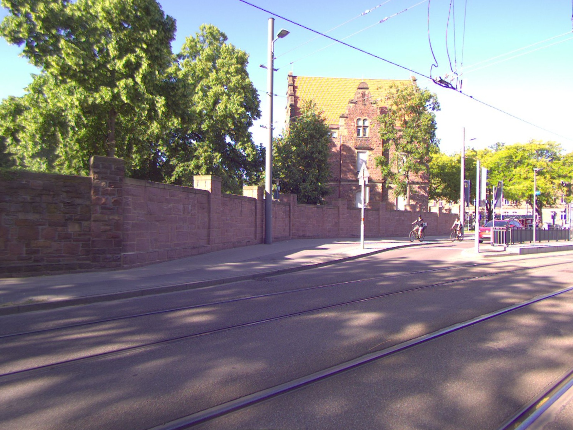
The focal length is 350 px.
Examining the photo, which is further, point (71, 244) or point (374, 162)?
point (374, 162)

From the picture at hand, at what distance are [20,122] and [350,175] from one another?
34.6m

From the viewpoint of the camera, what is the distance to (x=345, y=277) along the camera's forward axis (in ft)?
29.8

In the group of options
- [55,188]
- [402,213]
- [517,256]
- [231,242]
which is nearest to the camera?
[55,188]

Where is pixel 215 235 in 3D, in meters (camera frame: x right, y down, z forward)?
(-2.68, 0.73, 13.14)

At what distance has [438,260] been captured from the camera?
1296cm

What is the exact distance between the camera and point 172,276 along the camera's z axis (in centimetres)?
790

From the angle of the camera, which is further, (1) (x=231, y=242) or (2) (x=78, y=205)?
(1) (x=231, y=242)

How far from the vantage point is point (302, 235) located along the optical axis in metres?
22.0

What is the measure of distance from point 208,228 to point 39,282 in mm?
6273

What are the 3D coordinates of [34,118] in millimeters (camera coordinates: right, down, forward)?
(-10399, -3817, 14157)

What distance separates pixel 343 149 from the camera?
43739mm

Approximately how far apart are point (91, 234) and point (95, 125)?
429 inches

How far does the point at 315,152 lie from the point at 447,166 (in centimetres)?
4446

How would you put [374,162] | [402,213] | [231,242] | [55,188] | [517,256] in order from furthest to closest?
[374,162], [402,213], [517,256], [231,242], [55,188]

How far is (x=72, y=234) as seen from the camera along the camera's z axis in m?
8.36

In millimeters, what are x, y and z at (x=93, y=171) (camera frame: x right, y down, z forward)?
(-4774, -1025, 8534)

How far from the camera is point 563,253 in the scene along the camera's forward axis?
56.5 ft

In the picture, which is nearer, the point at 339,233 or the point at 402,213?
the point at 339,233

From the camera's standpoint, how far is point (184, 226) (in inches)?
455

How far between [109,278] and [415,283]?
706 centimetres

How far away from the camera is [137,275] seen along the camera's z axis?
786 cm

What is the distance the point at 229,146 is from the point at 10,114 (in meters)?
19.3
